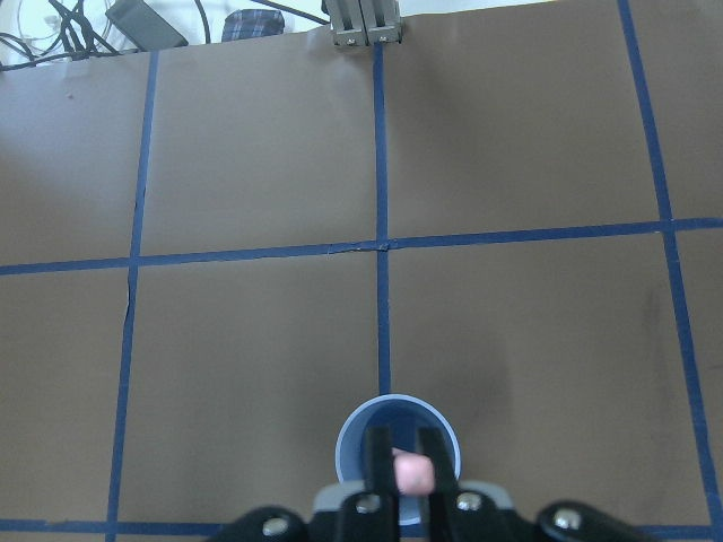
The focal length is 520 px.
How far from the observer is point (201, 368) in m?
0.47

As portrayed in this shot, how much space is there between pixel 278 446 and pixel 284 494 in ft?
0.12

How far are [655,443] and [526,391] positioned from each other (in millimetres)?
102

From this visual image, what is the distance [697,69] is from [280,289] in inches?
16.87

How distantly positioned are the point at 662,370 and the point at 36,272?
58.4 centimetres

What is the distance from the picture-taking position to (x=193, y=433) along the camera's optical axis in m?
0.46

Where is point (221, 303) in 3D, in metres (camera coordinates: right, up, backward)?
(-0.136, -0.033, -0.485)

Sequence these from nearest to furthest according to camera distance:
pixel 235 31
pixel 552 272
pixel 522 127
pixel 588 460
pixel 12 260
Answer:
pixel 588 460 → pixel 552 272 → pixel 522 127 → pixel 12 260 → pixel 235 31

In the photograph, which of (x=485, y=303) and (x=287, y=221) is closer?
(x=485, y=303)

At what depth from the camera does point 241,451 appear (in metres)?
0.45

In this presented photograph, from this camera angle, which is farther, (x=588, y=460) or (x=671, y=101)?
(x=671, y=101)

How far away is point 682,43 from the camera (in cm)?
47.9

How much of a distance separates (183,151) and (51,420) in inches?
11.24

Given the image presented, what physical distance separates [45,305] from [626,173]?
0.56 meters

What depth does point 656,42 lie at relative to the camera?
1.583 feet

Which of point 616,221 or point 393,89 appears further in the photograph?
point 393,89

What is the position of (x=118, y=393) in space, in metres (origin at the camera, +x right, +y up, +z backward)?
(-0.230, -0.116, -0.479)

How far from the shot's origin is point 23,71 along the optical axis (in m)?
0.59

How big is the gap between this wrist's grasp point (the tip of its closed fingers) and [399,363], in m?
0.29

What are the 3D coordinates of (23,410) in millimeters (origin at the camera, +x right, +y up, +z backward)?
(-326, -135, -490)

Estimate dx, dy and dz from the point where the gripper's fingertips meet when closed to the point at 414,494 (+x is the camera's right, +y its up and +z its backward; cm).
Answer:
(0.1, 0.1, 2.4)

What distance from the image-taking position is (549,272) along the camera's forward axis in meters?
0.45

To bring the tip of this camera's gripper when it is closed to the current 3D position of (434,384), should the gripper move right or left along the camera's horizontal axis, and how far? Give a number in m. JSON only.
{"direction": "right", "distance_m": 0.045}

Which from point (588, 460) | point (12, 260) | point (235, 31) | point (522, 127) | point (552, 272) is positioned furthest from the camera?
point (235, 31)

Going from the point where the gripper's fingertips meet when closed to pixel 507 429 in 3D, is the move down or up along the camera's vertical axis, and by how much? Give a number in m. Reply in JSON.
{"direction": "down", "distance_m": 0.070}

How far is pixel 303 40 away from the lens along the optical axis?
0.54m

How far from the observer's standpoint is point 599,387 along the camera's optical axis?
41.7 centimetres
